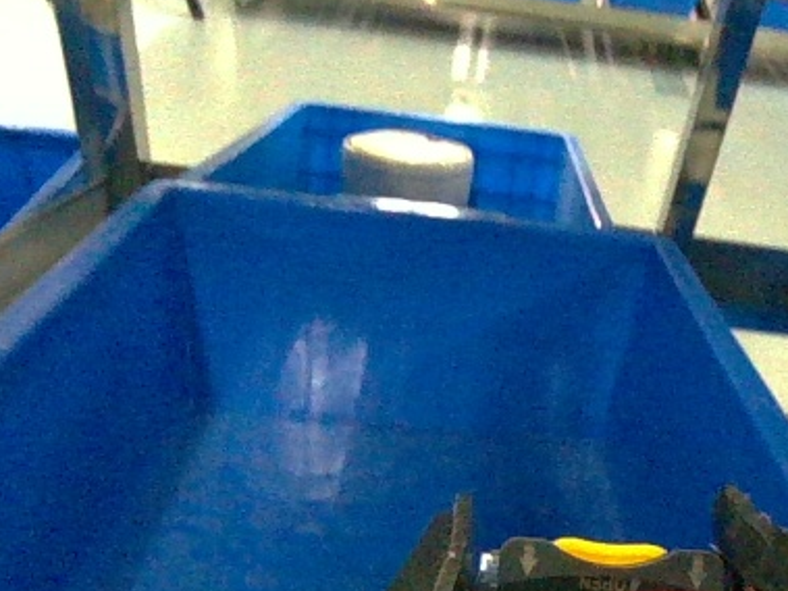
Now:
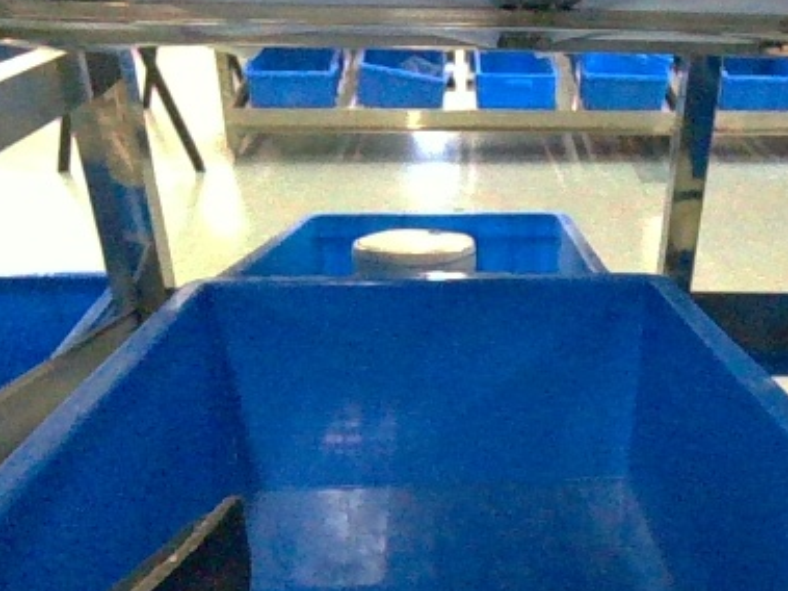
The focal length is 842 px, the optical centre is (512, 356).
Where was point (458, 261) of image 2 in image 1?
[453, 177]
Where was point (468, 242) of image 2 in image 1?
[467, 156]
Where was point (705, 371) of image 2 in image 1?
[700, 365]
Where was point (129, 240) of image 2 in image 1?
[103, 98]
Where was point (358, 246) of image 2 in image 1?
[349, 145]
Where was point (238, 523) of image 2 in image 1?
on the gripper
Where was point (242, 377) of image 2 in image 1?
[203, 291]
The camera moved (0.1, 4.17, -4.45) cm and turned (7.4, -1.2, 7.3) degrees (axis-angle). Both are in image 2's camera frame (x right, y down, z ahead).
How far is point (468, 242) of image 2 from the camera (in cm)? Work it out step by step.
In image 1: (467, 156)
Lens distortion: small
Corrected for the turn = (467, 156) rotated by (-7.4, 1.2, -7.3) degrees = (468, 274)
Disparity in y = 274 - 242 = 32 px
Pixels from centre = 274 - 356 = -82 px
Depth = (focal length × move down - pixels from centre × move ahead) / disparity = (842 × 4.17 - (-82) × (-4.45)) / 32 = (3511.14 - 364.9) / 32 = 3146.24 / 32 = 98.3 cm
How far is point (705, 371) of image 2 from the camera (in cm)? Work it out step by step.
In image 1: (700, 365)
Lens distortion: small
Corrected for the turn = (700, 365) rotated by (-7.4, 1.2, -7.3) degrees = (727, 449)
Disparity in y = 449 - 371 = 78 px
Pixels from centre = 449 - 356 = 93 px
Depth = (focal length × move down - pixels from centre × move ahead) / disparity = (842 × 4.17 - 93 × (-4.45)) / 78 = (3511.14 - (-413.85)) / 78 = 3924.99 / 78 = 50.3 cm
